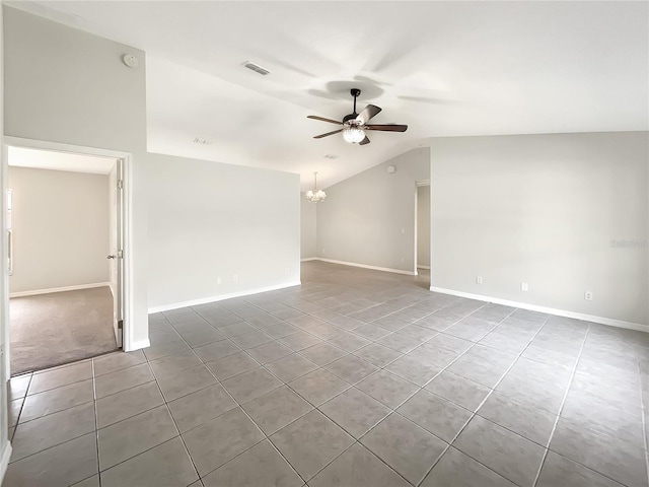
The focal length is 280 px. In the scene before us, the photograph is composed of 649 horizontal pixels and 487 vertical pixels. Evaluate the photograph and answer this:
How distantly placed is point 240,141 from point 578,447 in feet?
19.5

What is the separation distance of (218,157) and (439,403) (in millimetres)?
6006

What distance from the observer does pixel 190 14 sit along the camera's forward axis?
7.86ft

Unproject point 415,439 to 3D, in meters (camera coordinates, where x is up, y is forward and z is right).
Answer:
(-1.31, 1.85, 0.61)

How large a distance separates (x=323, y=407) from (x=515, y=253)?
14.2ft

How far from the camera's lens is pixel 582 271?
4160 millimetres

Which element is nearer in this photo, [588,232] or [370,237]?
[588,232]

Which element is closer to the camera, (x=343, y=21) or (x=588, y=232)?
(x=343, y=21)

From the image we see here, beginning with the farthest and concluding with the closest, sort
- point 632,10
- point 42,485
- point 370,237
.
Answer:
point 370,237, point 632,10, point 42,485

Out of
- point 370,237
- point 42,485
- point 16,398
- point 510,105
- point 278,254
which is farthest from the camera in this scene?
point 370,237

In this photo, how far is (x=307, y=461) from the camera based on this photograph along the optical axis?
65.7 inches

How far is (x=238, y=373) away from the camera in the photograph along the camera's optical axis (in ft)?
8.65

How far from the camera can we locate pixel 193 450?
1.73m

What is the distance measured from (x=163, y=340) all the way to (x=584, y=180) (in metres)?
6.22

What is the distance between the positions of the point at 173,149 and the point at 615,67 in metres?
6.39

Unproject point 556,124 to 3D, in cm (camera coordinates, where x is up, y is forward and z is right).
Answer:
(170, 394, 330)

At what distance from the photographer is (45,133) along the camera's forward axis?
2.55 meters

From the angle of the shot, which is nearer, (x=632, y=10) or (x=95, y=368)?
(x=632, y=10)

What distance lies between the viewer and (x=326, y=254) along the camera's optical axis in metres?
10.2

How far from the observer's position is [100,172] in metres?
6.17

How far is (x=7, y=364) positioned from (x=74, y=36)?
3.13m

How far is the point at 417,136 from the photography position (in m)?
5.75

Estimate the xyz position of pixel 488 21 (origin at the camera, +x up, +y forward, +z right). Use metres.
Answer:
(1.73, 2.16, 1.28)
